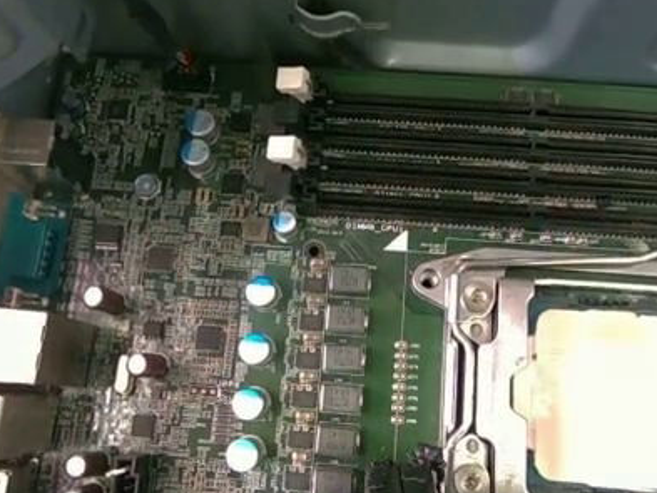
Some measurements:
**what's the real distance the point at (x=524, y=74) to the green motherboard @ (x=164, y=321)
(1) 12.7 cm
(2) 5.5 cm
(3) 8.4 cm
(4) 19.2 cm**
1

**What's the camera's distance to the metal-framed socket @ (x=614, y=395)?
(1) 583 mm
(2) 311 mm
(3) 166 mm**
3

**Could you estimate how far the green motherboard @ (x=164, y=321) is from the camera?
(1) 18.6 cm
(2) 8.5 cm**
1

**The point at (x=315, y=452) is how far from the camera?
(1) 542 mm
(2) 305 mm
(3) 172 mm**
3

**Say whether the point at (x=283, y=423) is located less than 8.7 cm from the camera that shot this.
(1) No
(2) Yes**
1

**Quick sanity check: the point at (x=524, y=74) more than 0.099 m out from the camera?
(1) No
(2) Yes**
2

